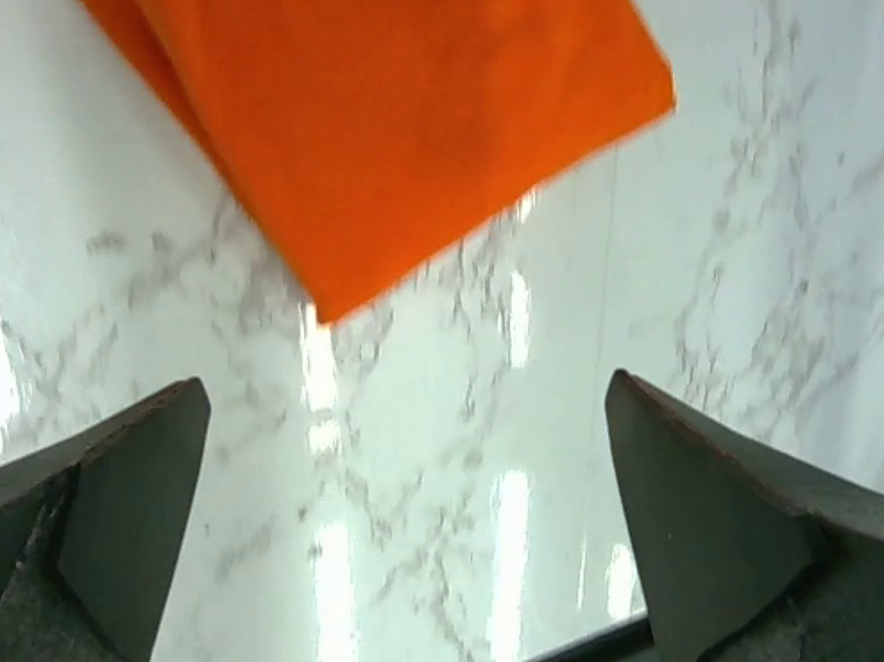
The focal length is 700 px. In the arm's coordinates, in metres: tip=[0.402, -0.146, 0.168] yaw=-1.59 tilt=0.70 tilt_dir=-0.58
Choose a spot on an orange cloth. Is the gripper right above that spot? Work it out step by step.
Orange cloth: pixel (391, 50)
Going straight down, the gripper lands at: (249, 246)
Error right in the picture ≈ 0.049 m
Error up in the picture ≈ 0.074 m
Picture right, in the arm's axes = (cos(yaw), sin(yaw)) = (cos(-1.59), sin(-1.59)) = (-0.019, -1.000)
Picture up, in the arm's axes = (-sin(yaw), cos(yaw)) = (1.000, -0.019)
Move = error right × picture right + error up × picture up = 0.049 × (-0.019, -1.000) + 0.074 × (1.000, -0.019) = (0.073, -0.050) m
Target = tip + move = (0.402, -0.146) + (0.073, -0.050) = (0.475, -0.196) m
Length of the move = √(0.073² + (-0.050)²) = 0.088 m
Lined up (within 0.02 m)? 0.088 ≥ 0.02, so no
